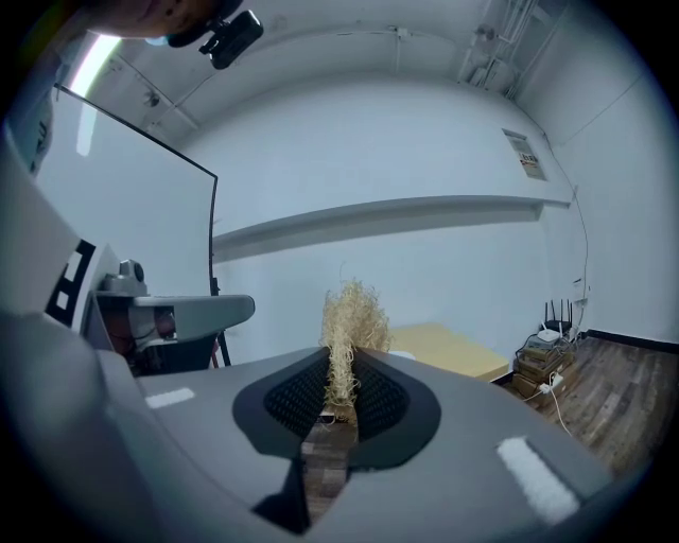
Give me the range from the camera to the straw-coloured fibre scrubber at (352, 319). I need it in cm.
That's 10.8 centimeters.
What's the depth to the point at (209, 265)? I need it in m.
Looks like 0.642 meters.
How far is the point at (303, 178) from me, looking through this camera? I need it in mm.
882 millimeters, roughly.
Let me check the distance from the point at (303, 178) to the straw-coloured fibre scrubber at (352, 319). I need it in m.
roughly 0.999 meters
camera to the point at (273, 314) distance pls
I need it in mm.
Looks like 994 millimeters.
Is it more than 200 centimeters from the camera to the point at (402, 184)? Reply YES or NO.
NO
